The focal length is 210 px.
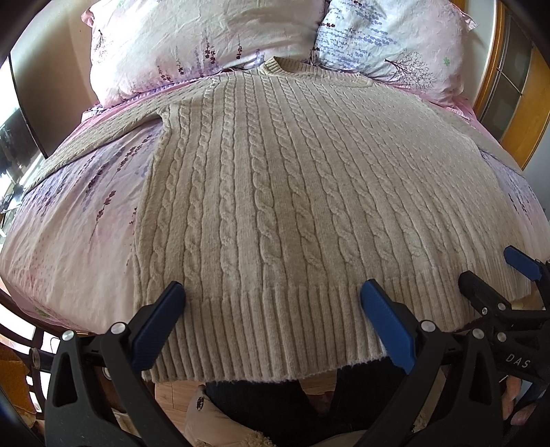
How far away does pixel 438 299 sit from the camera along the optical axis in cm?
10.1

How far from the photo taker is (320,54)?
0.33 metres

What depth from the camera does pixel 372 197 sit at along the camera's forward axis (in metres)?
0.15

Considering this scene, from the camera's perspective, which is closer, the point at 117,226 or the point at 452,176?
the point at 117,226

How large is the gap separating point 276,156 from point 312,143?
0.135 ft

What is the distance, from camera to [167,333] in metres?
0.08

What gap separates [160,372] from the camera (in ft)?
0.27

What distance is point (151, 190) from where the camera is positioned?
155mm

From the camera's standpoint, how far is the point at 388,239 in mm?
129

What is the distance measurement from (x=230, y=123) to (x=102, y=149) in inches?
8.08

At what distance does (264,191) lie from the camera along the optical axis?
0.15m

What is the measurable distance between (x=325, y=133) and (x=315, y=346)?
0.623 ft

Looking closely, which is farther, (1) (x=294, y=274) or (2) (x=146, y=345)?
(1) (x=294, y=274)

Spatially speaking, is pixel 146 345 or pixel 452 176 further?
pixel 452 176

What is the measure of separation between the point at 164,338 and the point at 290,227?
0.10 m

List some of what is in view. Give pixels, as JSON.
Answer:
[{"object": "floral bedsheet", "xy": [79, 220]}, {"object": "beige cable-knit sweater", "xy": [275, 193]}]

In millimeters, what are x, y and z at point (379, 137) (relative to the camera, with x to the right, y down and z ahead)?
(119, -98, 201)

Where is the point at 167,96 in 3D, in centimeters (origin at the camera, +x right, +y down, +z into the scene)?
(-19.2, -23.2, 29.5)
